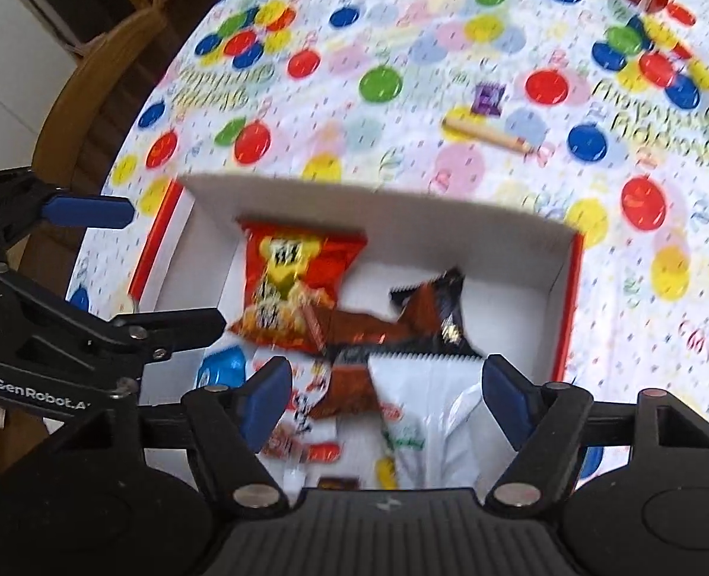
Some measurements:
**Looking at this photo, is the spot at pixel [647, 162] or the spot at pixel [438, 480] farther from where the picture was taken?**
spot at pixel [647, 162]

**How far does the spot at pixel [625, 127] lie from the point of view of this shot? Use inches. Number only.**
13.1

**what is distance of the spot at pixel [487, 86] to the camera
Use inches. Number only.**
14.9

**Give me the range from the camera to the spot at pixel [605, 104]. Use inches. Number only.**
13.6

